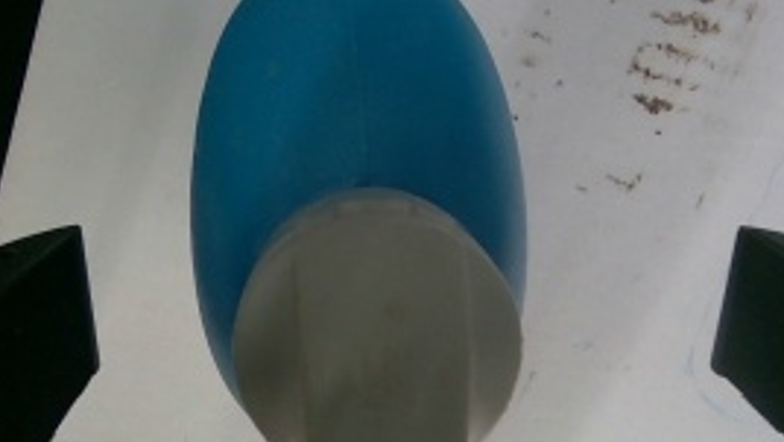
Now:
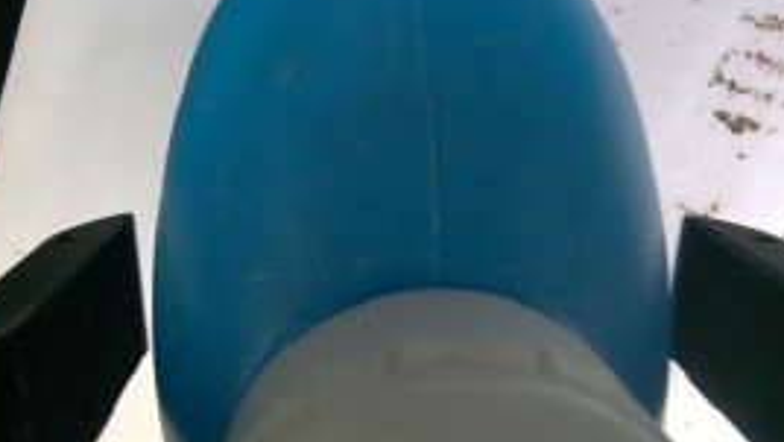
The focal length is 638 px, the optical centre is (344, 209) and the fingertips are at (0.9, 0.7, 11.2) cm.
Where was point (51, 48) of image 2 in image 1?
[62, 60]
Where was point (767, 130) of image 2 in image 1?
[679, 109]
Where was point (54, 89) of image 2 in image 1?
[65, 95]
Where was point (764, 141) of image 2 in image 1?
[677, 119]
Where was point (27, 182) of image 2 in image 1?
[42, 180]
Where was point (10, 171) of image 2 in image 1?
[26, 169]
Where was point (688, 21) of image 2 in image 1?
[607, 19]
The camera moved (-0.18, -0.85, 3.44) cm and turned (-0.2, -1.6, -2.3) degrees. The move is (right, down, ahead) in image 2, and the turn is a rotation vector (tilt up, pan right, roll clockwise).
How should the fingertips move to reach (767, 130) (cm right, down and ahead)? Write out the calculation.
Same point in image 1: (679, 109)
Lens distortion: small
Corrected for the turn = (679, 109) rotated by (0.2, 1.6, 2.3) degrees = (706, 119)
Shift in x = 706 − 767 = -61 px
Pixels from centre = 706 − 344 = 362 px
Depth = (focal length × move right − pixels from centre × move ahead) ÷ shift = (638 × (-0.18) − 362 × 3.44) ÷ (-61) = (-114.84 − 1245.28) ÷ (-61) = -1360.12 ÷ (-61) = 22.3 cm
Right of the camera ≈ 15.0 cm
Down from the camera ≈ -2.8 cm
From the fingertips = (right, down, depth) − fingertips = (15.0, -2.8, 22.3) − (0.9, 0.7, 11.2) = (14.1, -3.5, 11.1) cm
Between the fingers? no
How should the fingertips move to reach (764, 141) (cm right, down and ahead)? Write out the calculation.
Same point in image 1: (677, 119)
Lens distortion: small
Corrected for the turn = (677, 119) rotated by (0.2, 1.6, 2.3) degrees = (704, 129)
Shift in x = 704 − 764 = -60 px
Pixels from centre = 704 − 344 = 360 px
Depth = (focal length × move right − pixels from centre × move ahead) ÷ shift = (638 × (-0.18) − 360 × 3.44) ÷ (-60) = (-114.84 − 1238.4) ÷ (-60) = -1353.24 ÷ (-60) = 22.6 cm
Right of the camera ≈ 15.0 cm
Down from the camera ≈ -2.4 cm
From the fingertips = (right, down, depth) − fingertips = (15.0, -2.4, 22.6) − (0.9, 0.7, 11.2) = (14.1, -3.1, 11.4) cm
Between the fingers? no
